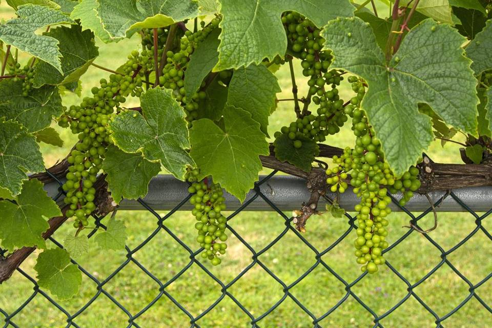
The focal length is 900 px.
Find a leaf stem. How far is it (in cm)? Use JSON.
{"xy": [294, 89], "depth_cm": 108.6}
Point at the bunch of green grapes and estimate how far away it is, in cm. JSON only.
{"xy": [96, 136], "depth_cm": 104.2}
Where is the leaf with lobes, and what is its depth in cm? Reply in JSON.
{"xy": [408, 83], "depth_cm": 89.1}
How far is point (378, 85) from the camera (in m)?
0.880
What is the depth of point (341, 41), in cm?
87.8
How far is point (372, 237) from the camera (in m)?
0.958
